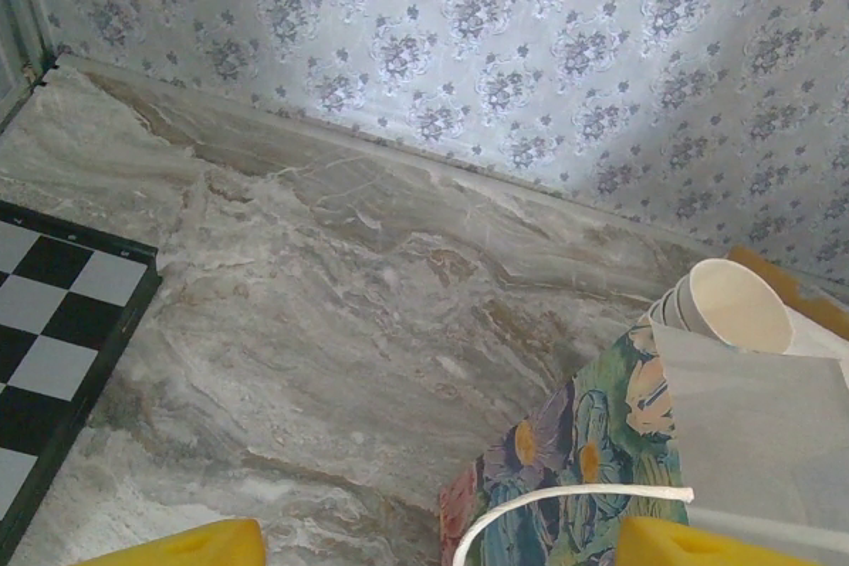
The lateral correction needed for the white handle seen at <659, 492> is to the right.
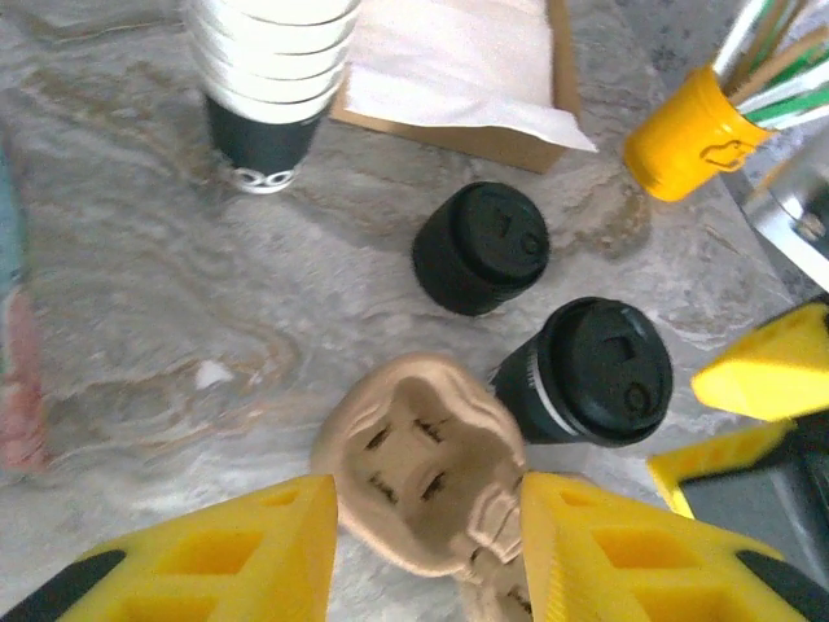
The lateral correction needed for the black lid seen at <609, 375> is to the right.
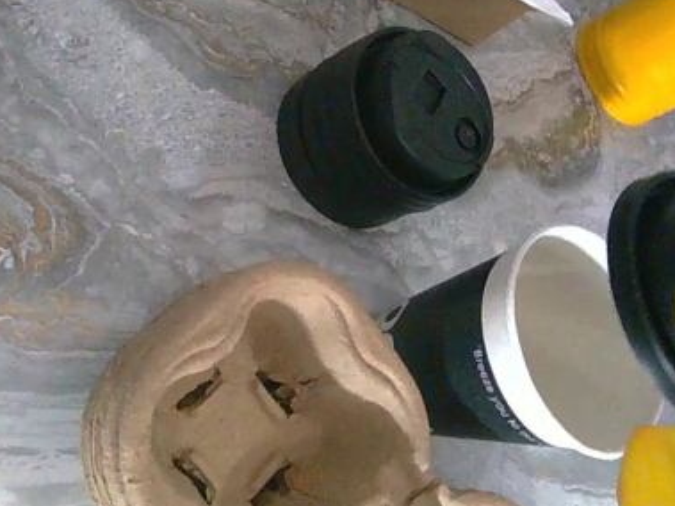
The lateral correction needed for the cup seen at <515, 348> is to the right.
